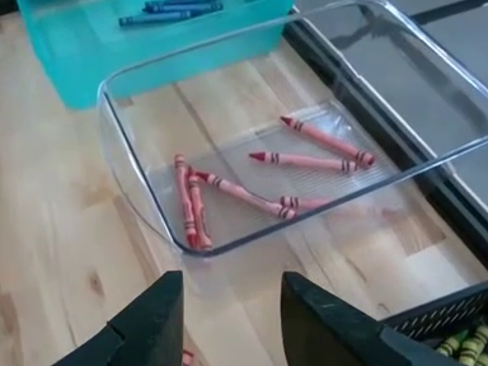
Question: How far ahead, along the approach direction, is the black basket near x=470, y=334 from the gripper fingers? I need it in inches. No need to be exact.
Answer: 6 inches

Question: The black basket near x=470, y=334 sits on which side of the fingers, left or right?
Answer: right

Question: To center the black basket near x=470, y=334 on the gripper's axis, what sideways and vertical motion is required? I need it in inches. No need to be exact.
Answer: right 7 inches; down 5 inches

